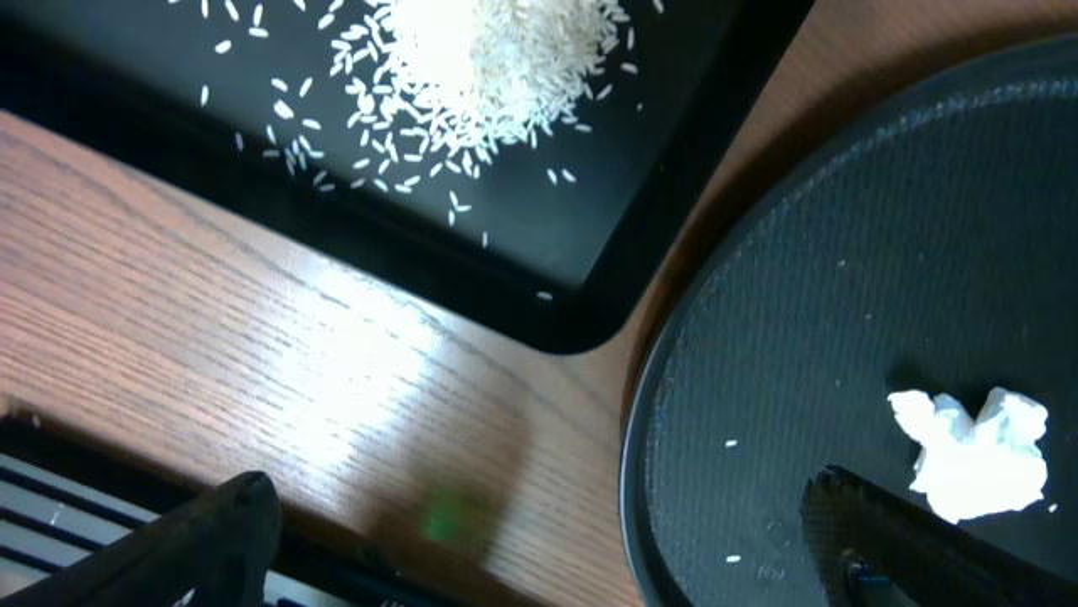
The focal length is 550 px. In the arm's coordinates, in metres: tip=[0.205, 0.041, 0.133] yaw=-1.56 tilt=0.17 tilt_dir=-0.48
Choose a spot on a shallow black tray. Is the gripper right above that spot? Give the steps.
Shallow black tray: pixel (110, 61)
Spot straight below the gripper: (513, 284)
Offset right in the picture: about -0.144 m
Offset up in the picture: about 0.085 m
Picture right, in the arm's axes = (cos(yaw), sin(yaw)) = (cos(-1.56), sin(-1.56)) = (0.011, -1.000)
Picture up, in the arm's axes = (-sin(yaw), cos(yaw)) = (1.000, 0.011)
Move = offset right * picture right + offset up * picture up = -0.144 * (0.011, -1.000) + 0.085 * (1.000, 0.011) = (0.083, 0.145) m
New position = tip + move = (0.205, 0.041) + (0.083, 0.145) = (0.288, 0.186) m
Length of the move = sqrt(0.083^2 + 0.145^2) = 0.167 m
Lined up (within 0.02 m)? 0.167 >= 0.02, so no
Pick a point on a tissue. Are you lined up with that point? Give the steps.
Tissue: pixel (979, 469)
Spot straight below the gripper: (513, 284)
Offset right in the picture: about 0.214 m
Offset up in the picture: about -0.085 m
Picture right, in the arm's axes = (cos(yaw), sin(yaw)) = (cos(-1.56), sin(-1.56)) = (0.011, -1.000)
Picture up, in the arm's axes = (-sin(yaw), cos(yaw)) = (1.000, 0.011)
Move = offset right * picture right + offset up * picture up = 0.214 * (0.011, -1.000) + (-0.085) * (1.000, 0.011) = (-0.083, -0.215) m
New position = tip + move = (0.205, 0.041) + (-0.083, -0.215) = (0.122, -0.174) m
Length of the move = sqrt((-0.083)^2 + (-0.215)^2) = 0.230 m
Lined up (within 0.02 m)? 0.230 >= 0.02, so no
